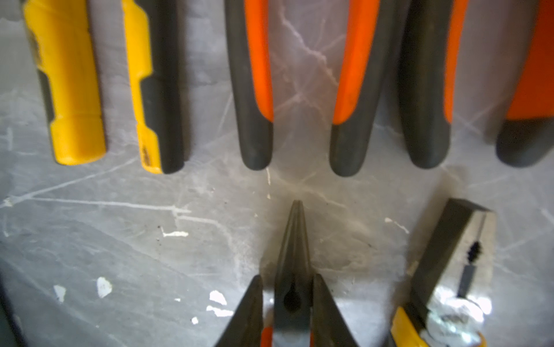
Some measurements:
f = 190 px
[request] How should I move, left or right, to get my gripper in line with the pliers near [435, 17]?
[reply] Right.
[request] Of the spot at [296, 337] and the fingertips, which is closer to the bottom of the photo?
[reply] The spot at [296, 337].
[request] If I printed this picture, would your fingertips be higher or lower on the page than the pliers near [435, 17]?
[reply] Lower.
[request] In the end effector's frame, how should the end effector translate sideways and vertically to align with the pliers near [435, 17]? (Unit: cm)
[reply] Right by 4.3 cm, up by 10.1 cm.
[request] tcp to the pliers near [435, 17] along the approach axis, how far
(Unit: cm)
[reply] 0.7 cm.
